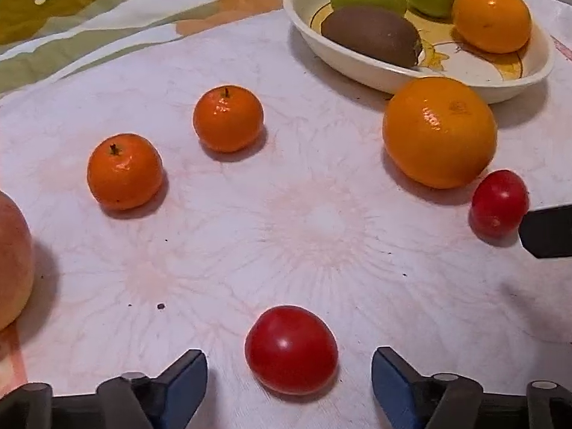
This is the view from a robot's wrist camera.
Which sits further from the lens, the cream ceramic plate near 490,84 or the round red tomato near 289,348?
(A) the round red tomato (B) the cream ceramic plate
B
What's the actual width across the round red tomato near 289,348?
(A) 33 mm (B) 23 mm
A
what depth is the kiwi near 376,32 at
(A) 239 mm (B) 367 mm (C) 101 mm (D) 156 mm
A
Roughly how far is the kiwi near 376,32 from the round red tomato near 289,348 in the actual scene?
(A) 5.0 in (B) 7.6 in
B
